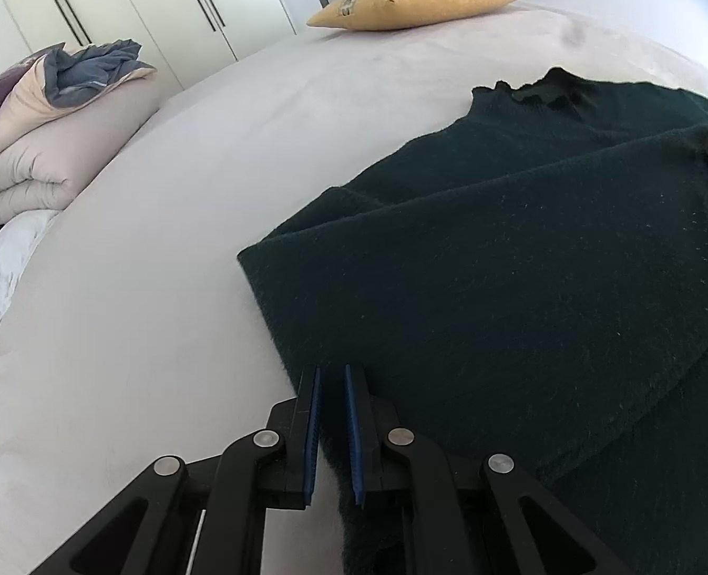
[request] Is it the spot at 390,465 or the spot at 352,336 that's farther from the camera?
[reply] the spot at 352,336
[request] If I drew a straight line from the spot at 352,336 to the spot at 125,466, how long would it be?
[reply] about 15.5 centimeters
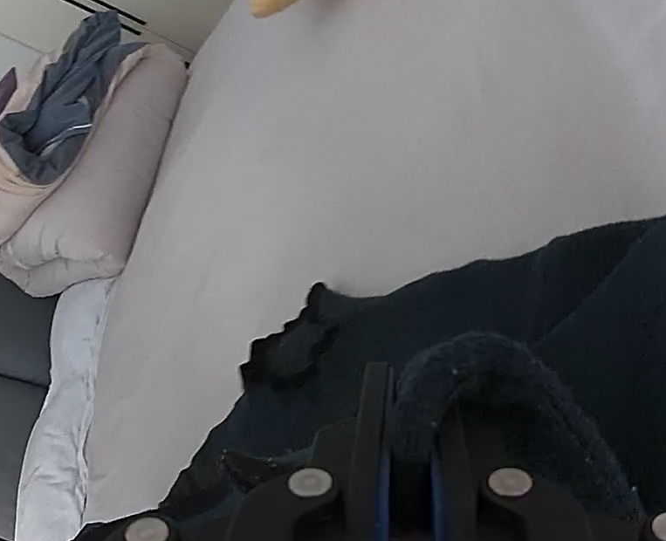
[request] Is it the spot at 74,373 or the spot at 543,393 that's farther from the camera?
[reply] the spot at 74,373
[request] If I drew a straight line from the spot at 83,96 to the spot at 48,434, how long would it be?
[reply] about 79.4 centimeters
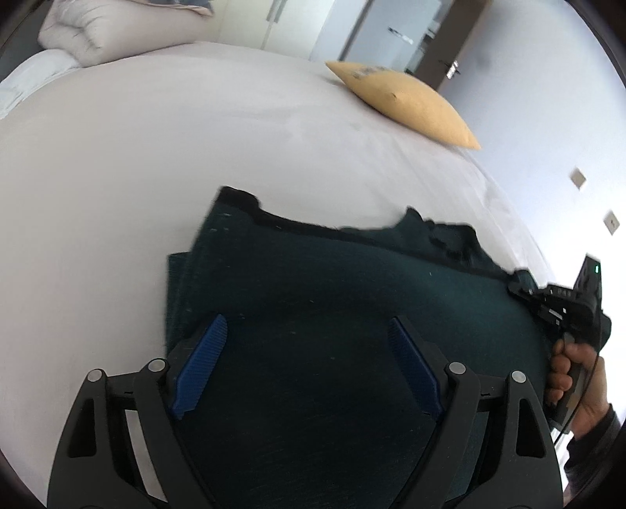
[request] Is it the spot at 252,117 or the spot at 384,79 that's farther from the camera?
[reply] the spot at 384,79
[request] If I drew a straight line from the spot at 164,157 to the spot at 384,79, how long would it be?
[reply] about 64.7 centimeters
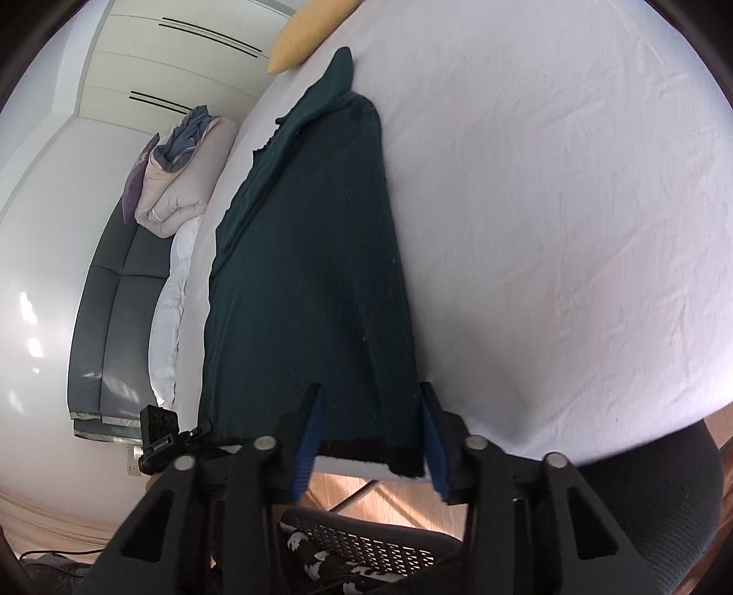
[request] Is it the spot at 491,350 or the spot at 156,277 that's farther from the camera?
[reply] the spot at 156,277
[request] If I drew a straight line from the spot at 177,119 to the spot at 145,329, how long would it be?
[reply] about 191.2 centimeters
